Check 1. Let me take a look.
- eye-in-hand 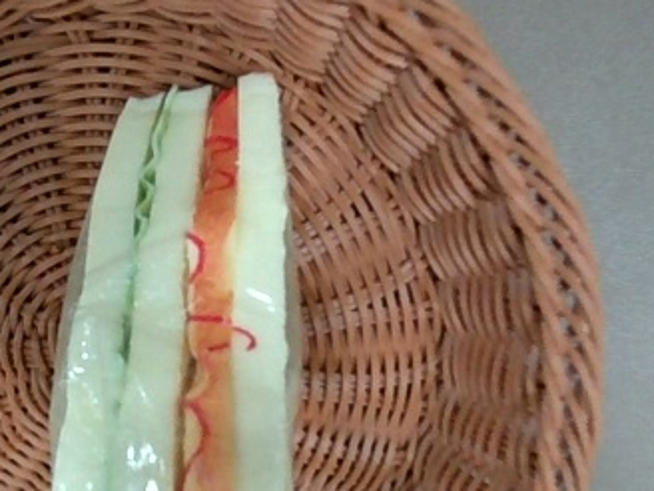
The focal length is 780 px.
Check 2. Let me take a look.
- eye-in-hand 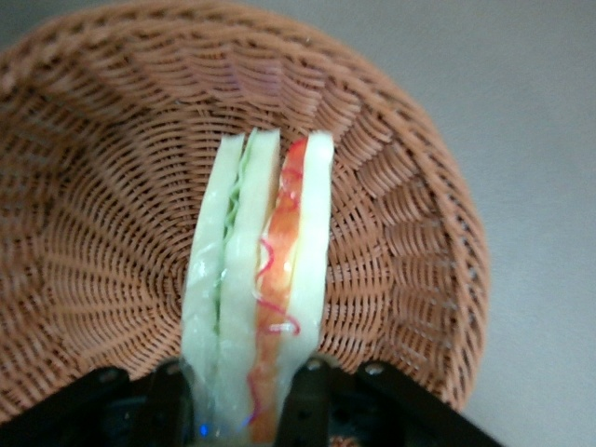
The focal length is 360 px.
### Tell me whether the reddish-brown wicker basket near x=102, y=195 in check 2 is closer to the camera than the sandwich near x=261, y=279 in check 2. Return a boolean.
false

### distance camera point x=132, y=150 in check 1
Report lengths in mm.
From where the picture was taken, point x=132, y=150 in check 1 is about 200 mm away.

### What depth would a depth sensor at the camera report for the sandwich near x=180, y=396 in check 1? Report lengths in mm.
The depth of the sandwich near x=180, y=396 in check 1 is 159 mm.

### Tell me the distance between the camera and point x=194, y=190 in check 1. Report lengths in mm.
The distance from the camera to point x=194, y=190 in check 1 is 190 mm.

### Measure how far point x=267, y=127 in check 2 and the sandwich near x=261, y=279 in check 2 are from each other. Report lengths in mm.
Point x=267, y=127 in check 2 and the sandwich near x=261, y=279 in check 2 are 104 mm apart.

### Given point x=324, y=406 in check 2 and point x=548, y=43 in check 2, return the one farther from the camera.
Ranking point x=324, y=406 in check 2 and point x=548, y=43 in check 2 by depth, the farther comes out as point x=548, y=43 in check 2.

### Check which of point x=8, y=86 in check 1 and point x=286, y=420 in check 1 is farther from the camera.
For point x=8, y=86 in check 1 versus point x=286, y=420 in check 1, the deeper object is point x=8, y=86 in check 1.

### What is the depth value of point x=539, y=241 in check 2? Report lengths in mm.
The camera depth at point x=539, y=241 in check 2 is 225 mm.

